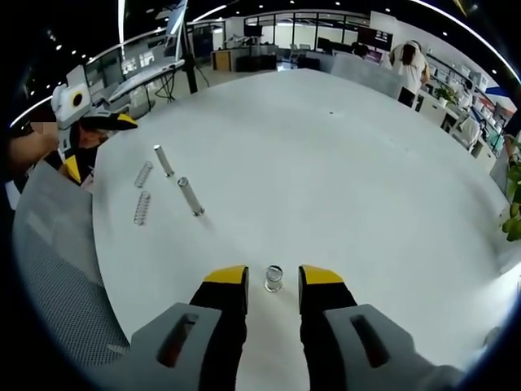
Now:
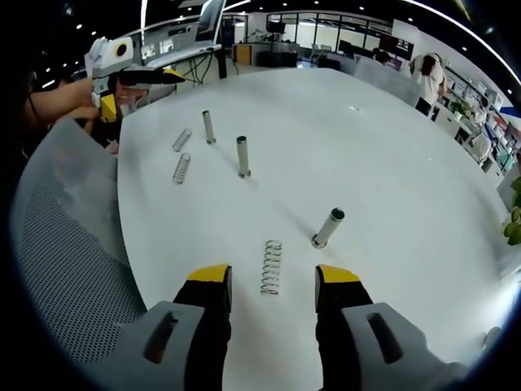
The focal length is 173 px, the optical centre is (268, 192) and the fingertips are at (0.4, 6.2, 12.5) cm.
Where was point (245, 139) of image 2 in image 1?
[187, 182]
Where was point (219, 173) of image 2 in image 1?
[178, 209]
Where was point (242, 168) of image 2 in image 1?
[194, 207]
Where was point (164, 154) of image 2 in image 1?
[128, 190]
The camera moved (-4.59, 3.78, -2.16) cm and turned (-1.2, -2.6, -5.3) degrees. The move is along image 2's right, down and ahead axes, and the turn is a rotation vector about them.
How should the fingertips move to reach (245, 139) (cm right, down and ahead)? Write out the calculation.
In image 1: (187, 182)
Lens distortion: too large to triangulate
Estimated depth ≈ 18.6 cm
Right of the camera ≈ -2.5 cm
Down from the camera ≈ -5.9 cm
Offset = (right, down, depth) - fingertips = (-2.5, -5.9, 18.6) - (0.4, 6.2, 12.5) = (-2.9, -12.1, 6.1) cm
Between the fingers? no
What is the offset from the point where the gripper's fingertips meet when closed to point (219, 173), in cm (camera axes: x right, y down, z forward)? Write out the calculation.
In image 1: (178, 209)
Lens distortion: too large to triangulate
Estimated depth ≈ 23.0 cm
Right of the camera ≈ -6.7 cm
Down from the camera ≈ -2.7 cm
Offset = (right, down, depth) - fingertips = (-6.7, -2.7, 23.0) - (0.4, 6.2, 12.5) = (-7.1, -8.9, 10.5) cm
Between the fingers? no
